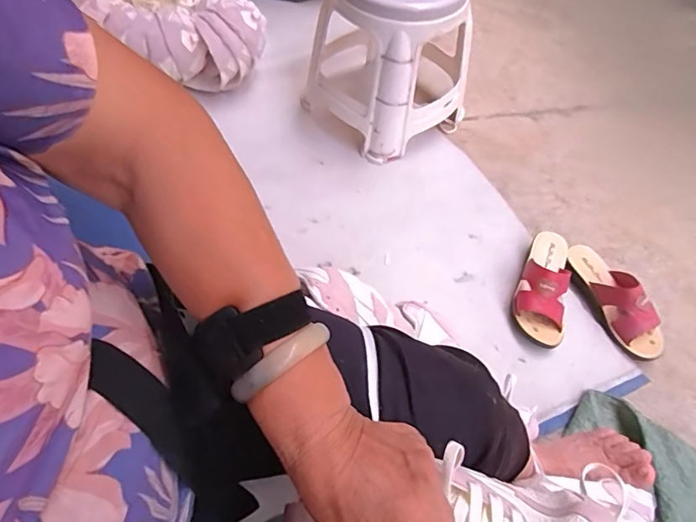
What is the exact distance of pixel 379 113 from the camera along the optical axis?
96.8cm

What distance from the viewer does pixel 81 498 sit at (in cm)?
25.0

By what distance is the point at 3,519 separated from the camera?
0.640 feet

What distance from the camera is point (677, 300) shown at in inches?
35.79

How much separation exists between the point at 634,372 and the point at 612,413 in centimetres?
9.2

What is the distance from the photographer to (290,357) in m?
0.27

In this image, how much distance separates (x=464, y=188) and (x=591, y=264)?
11.15 inches

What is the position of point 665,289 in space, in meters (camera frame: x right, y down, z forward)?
(0.597, 0.054, 0.919)

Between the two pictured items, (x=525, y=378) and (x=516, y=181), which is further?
(x=516, y=181)

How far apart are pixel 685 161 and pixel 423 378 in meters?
1.12

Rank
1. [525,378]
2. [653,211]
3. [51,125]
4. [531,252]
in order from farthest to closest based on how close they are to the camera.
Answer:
[653,211]
[531,252]
[525,378]
[51,125]

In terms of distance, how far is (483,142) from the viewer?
110.7 cm

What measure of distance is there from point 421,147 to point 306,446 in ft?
2.98

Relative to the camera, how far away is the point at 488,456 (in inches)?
15.28

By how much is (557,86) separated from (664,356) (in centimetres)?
72.4

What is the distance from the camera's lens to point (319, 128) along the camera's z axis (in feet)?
3.59

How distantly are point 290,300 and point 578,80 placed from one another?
1.29 m

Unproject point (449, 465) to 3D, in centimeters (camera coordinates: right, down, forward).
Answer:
(6.6, 13.2, 31.7)

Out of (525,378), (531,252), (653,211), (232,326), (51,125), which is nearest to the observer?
(51,125)

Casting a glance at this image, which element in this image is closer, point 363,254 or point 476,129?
point 363,254

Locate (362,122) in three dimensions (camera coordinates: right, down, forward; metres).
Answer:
(0.029, -0.285, 1.004)

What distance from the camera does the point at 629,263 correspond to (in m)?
0.95

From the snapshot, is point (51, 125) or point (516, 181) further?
point (516, 181)
